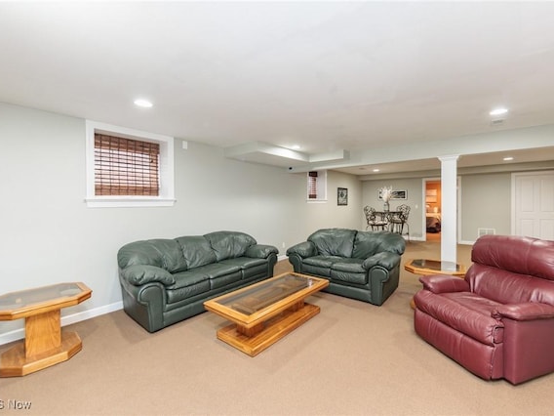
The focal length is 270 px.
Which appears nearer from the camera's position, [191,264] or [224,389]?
[224,389]

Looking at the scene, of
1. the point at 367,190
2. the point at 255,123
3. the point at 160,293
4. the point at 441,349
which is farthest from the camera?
the point at 367,190

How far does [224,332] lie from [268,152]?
289 cm

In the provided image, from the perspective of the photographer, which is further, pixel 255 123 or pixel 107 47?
pixel 255 123

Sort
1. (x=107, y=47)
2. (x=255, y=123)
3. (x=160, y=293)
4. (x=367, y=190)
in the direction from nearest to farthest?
(x=107, y=47) → (x=160, y=293) → (x=255, y=123) → (x=367, y=190)

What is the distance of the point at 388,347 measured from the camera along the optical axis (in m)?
2.45

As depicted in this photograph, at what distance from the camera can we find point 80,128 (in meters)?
3.25

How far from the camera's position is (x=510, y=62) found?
1.87 m

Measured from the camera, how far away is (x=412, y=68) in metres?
2.00

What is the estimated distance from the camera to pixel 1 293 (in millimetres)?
2767

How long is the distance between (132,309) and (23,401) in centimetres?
125

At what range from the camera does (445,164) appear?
13.6 ft

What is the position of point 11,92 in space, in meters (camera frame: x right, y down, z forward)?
(-2.34, -1.02, 2.51)

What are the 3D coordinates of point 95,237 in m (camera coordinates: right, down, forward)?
(-2.19, 0.36, 3.39)

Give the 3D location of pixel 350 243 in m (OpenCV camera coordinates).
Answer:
(1.23, 0.59, 4.46)

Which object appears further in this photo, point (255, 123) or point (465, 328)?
point (255, 123)

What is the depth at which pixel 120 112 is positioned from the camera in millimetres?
3043

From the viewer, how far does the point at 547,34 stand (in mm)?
1559

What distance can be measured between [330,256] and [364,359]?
2.19 meters

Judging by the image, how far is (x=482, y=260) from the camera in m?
2.74

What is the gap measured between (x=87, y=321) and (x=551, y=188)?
935 centimetres

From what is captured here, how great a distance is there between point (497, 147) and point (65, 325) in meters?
5.86

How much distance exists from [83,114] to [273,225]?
382cm
